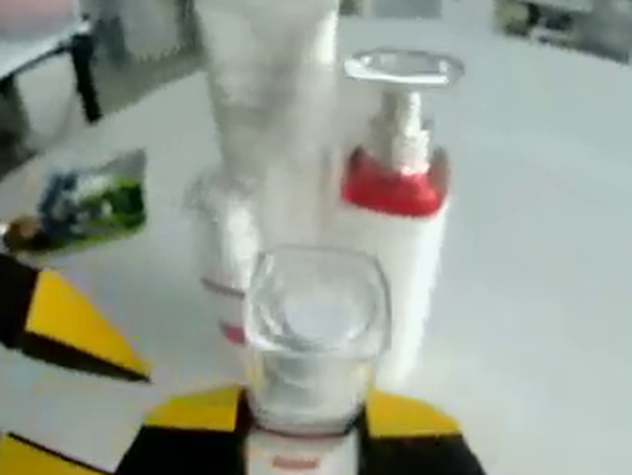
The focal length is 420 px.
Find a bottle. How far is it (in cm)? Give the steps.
Pixel: (396, 182)
Endpoints: (336, 211), (446, 222)
Apparent span = sqrt((446 - 336)^2 + (222 - 211)^2) = 111 px
Actual span: about 3.9 cm
Depth = focal length * actual span / apparent span = 420 * 3.9 / 111 = 14.8 cm
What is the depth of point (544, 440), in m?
0.163
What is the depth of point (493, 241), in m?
0.295
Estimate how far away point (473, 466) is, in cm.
6.5
